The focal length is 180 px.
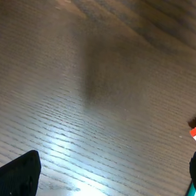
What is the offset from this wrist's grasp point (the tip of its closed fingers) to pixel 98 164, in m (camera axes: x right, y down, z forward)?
(-0.007, 0.043, 0.109)

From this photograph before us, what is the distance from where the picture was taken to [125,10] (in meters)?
0.185

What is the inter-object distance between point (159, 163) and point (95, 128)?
3.40 inches

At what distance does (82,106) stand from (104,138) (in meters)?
0.044

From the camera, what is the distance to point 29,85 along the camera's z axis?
0.197 metres

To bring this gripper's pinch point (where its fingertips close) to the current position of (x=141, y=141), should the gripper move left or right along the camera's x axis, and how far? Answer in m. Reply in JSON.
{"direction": "right", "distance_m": 0.042}

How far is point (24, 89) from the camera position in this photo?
0.198 metres

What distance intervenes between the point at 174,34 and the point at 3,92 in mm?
196

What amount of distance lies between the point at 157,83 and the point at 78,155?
0.398ft

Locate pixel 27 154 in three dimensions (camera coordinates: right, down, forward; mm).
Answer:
(-35, 28, 91)

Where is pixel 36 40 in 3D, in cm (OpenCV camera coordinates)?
(-6.4, -6.0, 19.2)

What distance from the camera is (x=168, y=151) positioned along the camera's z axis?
0.199 metres

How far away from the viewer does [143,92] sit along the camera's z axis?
0.634ft

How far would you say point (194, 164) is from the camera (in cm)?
8.6

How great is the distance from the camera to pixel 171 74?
0.190m

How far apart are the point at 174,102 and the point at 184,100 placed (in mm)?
11

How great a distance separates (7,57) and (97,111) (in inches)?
4.37

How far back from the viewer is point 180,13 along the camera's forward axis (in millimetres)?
183

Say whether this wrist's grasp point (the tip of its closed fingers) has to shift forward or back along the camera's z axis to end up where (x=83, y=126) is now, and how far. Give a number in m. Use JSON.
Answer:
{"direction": "forward", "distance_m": 0.105}

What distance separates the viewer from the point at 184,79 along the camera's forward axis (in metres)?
0.190

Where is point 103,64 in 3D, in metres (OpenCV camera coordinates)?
(0.006, -0.036, 0.192)

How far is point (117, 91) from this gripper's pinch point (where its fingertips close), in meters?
0.109
